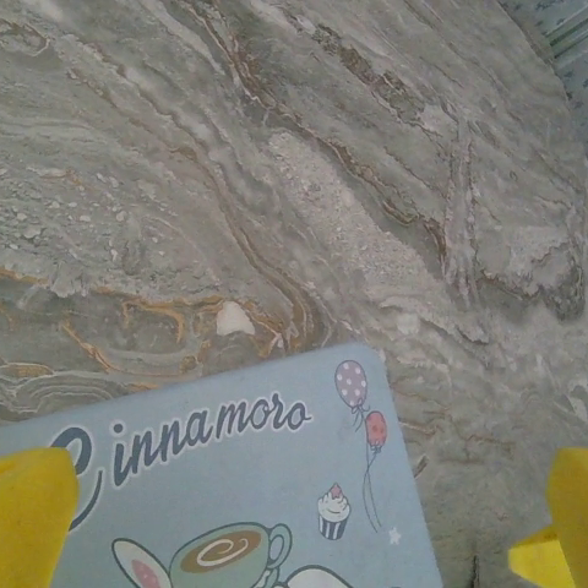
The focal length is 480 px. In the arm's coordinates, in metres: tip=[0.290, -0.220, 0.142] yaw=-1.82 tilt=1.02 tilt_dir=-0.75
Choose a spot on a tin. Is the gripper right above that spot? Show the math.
Tin: at (212, 490)
Going straight down, the gripper lands at: (194, 481)
Gap right in the image ≈ 0.006 m
Gap up in the image ≈ -0.003 m
Image right, in the arm's axes = (cos(yaw), sin(yaw)) = (cos(-1.82), sin(-1.82)) = (-0.247, -0.969)
Image up, in the arm's axes = (-sin(yaw), cos(yaw)) = (0.969, -0.247)
Move = gap right · image right + gap up · image up = 0.006 · (-0.247, -0.969) + (-0.003) · (0.969, -0.247) = (-0.004, -0.005) m
Target = tip + move = (0.290, -0.220) + (-0.004, -0.005) = (0.286, -0.225) m
Distance to move = √((-0.004)² + (-0.005)²) = 0.006 m
Lined up (within 0.02 m)? 0.006 < 0.02, so yes
